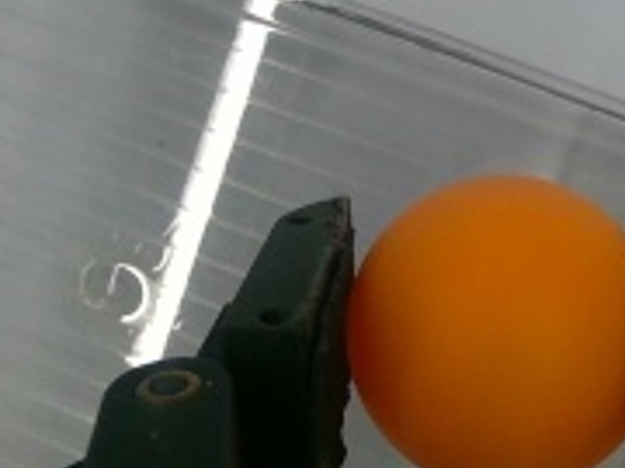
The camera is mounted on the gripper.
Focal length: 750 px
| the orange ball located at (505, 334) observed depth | 7 centimetres |
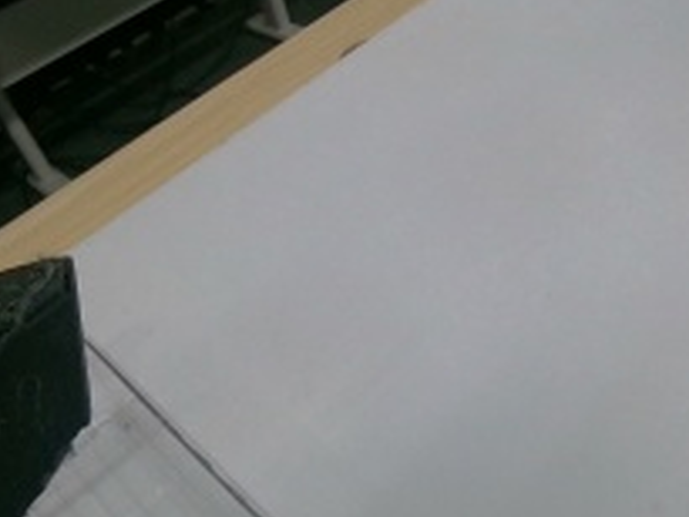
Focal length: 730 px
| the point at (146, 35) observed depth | 211 centimetres |
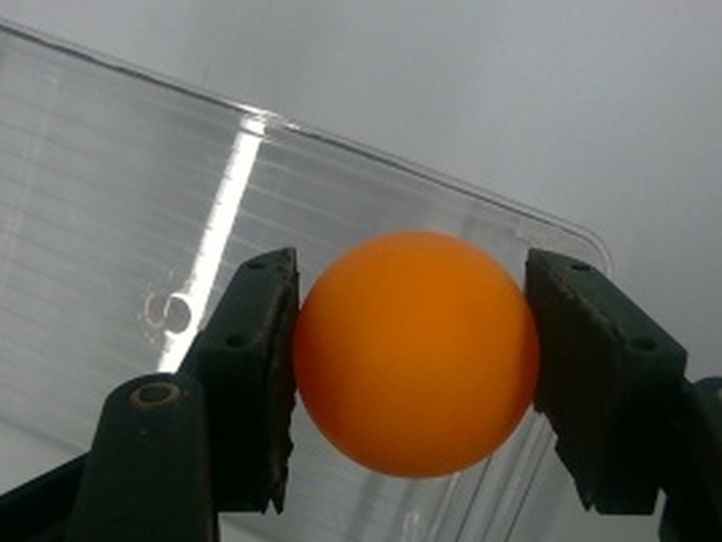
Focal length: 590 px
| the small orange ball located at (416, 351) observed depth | 7 centimetres |
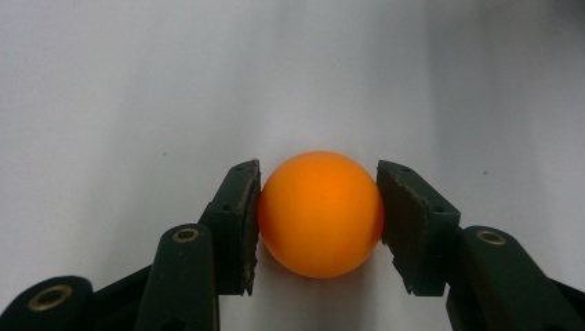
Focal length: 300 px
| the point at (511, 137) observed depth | 13 centimetres |
